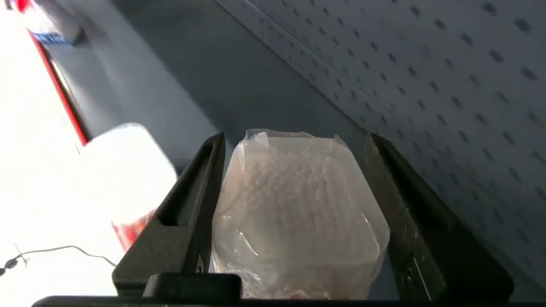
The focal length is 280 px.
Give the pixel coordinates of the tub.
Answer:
(293, 212)

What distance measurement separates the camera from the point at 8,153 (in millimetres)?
346

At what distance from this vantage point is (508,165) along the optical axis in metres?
0.24

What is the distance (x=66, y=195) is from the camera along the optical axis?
321mm

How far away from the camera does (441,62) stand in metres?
0.25

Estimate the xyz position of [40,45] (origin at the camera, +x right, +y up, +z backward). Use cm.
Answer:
(-37.9, 17.9, -44.5)

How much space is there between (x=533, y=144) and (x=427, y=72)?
104mm

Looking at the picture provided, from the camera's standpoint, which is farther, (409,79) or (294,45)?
(294,45)

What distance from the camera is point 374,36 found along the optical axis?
0.30 meters

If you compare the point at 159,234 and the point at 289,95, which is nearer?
the point at 159,234

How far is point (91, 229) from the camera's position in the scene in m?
0.30

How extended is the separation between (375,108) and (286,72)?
15.9 centimetres

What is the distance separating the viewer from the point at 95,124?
1.182 ft

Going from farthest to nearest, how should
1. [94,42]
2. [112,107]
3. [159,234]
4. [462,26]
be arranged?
1. [94,42]
2. [112,107]
3. [462,26]
4. [159,234]

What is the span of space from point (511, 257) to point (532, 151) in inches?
5.13

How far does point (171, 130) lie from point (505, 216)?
38.5 centimetres

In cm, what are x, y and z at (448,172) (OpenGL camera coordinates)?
(19.0, -1.9, -29.3)

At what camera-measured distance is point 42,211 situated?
0.31 m
